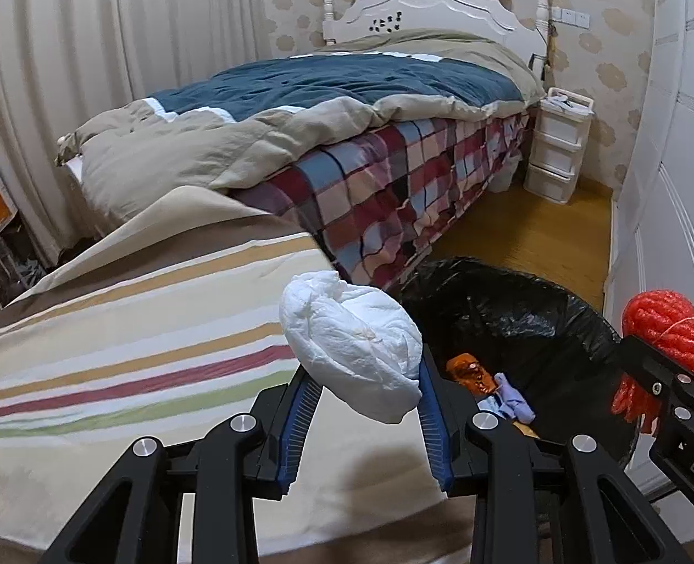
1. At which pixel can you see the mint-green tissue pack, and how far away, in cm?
This photo doesn't show any mint-green tissue pack.
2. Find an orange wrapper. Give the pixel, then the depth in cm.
(468, 372), 36cm
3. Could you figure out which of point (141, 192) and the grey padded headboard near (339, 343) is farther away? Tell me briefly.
This image doesn't seem to have a grey padded headboard in it.
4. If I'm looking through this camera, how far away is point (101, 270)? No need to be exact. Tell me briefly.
From the viewpoint of this photo, point (101, 270) is 28cm away.
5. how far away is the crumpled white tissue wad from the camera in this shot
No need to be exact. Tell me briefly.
Seen from the camera, the crumpled white tissue wad lies at a depth of 9cm.
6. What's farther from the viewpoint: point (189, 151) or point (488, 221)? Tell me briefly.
When point (189, 151) and point (488, 221) are compared by camera distance, the farther is point (488, 221).
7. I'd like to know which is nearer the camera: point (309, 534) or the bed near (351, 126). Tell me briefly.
Depth-wise, of point (309, 534) and the bed near (351, 126), the nearer is point (309, 534).
